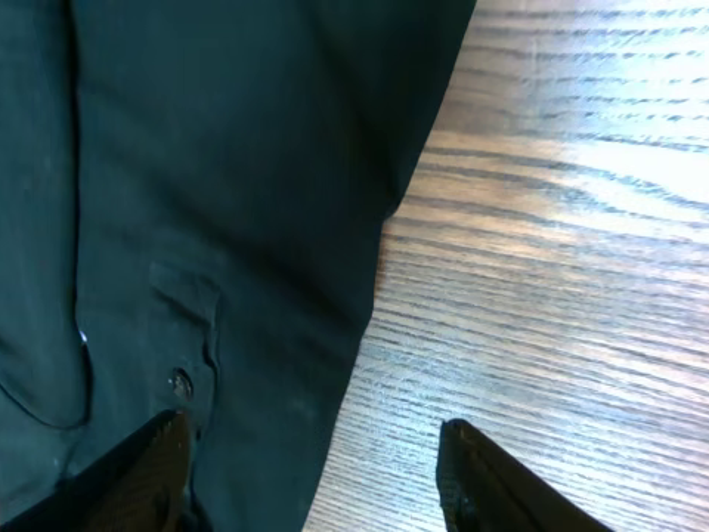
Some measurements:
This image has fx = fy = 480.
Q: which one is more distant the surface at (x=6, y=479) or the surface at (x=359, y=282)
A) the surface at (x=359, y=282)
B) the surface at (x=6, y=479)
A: B
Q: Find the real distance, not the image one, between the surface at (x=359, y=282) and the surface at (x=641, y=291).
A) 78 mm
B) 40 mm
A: A
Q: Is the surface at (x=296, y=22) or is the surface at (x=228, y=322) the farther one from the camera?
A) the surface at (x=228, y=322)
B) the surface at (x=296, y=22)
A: A
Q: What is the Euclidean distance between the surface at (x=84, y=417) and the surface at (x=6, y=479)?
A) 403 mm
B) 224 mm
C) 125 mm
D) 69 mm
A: D
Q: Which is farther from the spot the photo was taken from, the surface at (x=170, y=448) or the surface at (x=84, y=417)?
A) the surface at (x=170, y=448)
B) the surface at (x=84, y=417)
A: B
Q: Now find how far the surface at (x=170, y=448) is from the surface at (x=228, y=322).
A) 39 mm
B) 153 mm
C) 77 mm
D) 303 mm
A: C
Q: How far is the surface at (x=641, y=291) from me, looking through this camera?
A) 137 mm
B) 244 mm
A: A
